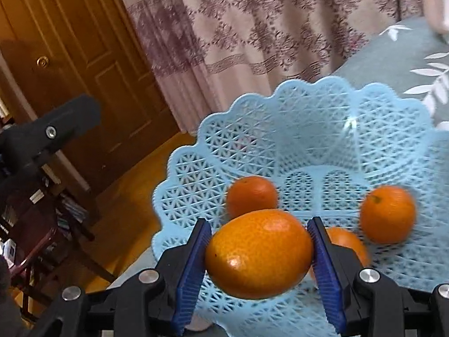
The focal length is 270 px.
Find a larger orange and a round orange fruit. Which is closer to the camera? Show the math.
Larger orange: pixel (250, 193), depth ≈ 18.8 cm
Round orange fruit: pixel (260, 255), depth ≈ 9.3 cm
Compare the depths: 9.3 < 18.8
Closer to the camera: round orange fruit
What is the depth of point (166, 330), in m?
0.061
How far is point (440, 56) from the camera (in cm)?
29.8
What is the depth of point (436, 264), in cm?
11.7
